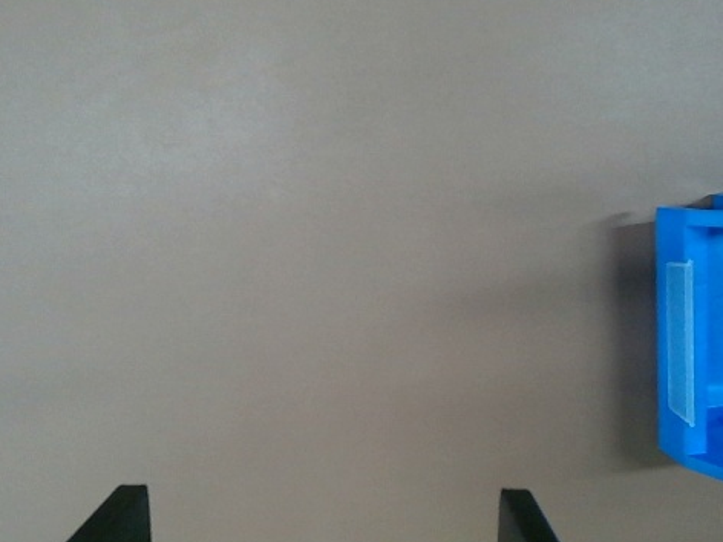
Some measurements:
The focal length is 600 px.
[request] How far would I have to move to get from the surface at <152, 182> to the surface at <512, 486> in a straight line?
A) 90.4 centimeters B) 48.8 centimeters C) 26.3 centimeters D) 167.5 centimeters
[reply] B) 48.8 centimeters
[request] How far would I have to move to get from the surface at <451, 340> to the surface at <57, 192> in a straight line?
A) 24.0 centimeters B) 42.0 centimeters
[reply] B) 42.0 centimeters
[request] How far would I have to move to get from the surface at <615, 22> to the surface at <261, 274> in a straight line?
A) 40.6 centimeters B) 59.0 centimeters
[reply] A) 40.6 centimeters
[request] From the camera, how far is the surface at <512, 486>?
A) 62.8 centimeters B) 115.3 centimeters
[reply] A) 62.8 centimeters
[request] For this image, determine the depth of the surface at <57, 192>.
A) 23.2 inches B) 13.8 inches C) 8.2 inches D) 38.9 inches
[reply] A) 23.2 inches
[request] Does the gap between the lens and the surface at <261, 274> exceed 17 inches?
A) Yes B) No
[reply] A) Yes
